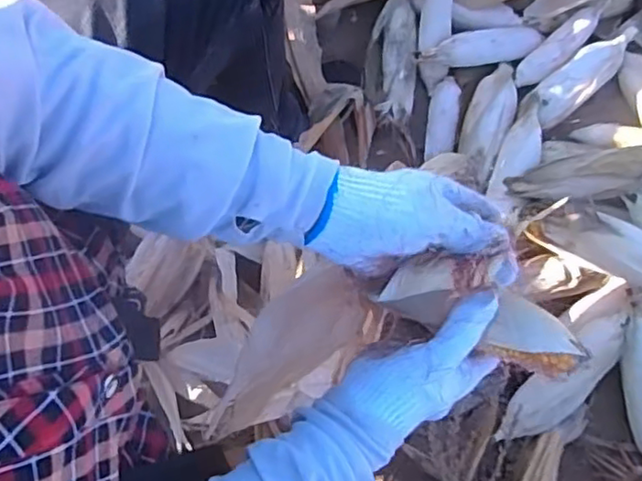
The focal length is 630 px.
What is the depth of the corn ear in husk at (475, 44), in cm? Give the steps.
Edge pixels: (422, 55), (542, 41)
Real size ≈ 18.0 cm
Size in the image = √((542 - 422)² + (55 - 41)²) = 121 px
Depth = focal length × real size / size in the image = 630 × 18.0 / 121 = 93.7 cm
